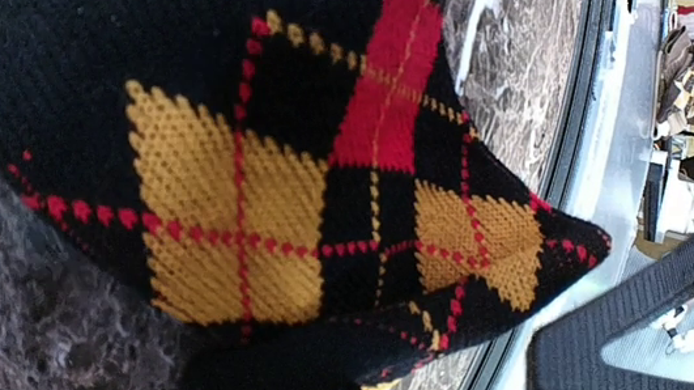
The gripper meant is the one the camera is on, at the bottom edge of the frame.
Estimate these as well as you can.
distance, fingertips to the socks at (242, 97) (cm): 6.7
